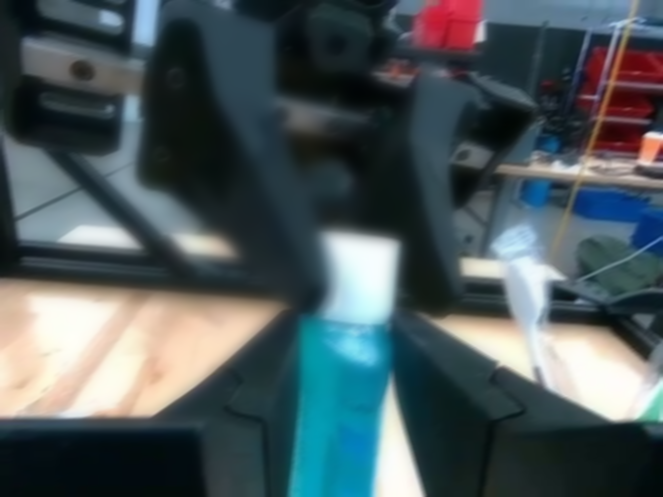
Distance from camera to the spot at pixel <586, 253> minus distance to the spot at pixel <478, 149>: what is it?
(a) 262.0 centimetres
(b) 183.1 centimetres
(a)
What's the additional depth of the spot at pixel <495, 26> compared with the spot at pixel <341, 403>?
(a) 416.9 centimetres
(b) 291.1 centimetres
(a)
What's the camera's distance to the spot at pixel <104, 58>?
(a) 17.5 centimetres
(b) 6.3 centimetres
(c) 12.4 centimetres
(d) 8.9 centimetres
(c)
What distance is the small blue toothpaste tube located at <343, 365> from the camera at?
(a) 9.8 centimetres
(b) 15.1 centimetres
(a)
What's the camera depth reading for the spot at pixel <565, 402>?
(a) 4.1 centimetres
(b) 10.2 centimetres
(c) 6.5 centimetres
(c)
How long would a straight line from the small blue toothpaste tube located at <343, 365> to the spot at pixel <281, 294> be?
2.1 centimetres
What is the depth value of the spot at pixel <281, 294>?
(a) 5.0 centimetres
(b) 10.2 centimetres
(b)
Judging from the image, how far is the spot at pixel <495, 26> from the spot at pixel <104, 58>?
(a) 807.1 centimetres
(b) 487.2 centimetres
(b)
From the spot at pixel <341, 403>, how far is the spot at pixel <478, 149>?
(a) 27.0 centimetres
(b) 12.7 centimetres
(b)
